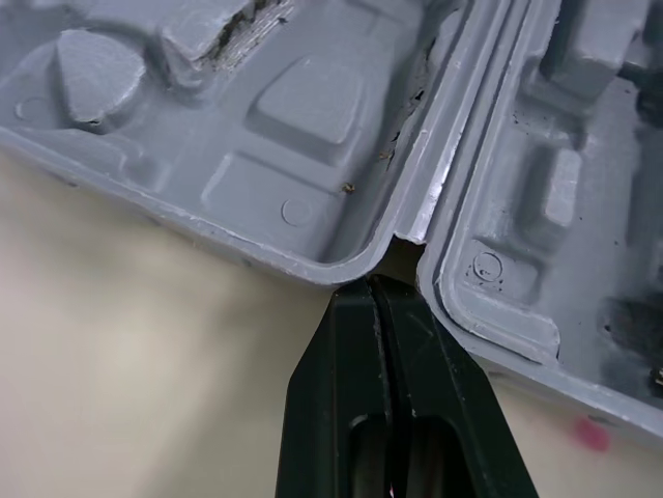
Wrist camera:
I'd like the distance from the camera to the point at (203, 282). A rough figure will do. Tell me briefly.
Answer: About 105 mm.
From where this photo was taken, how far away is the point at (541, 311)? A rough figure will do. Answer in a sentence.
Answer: The depth is 102 mm.
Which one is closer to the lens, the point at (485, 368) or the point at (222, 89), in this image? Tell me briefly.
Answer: Looks like the point at (485, 368).
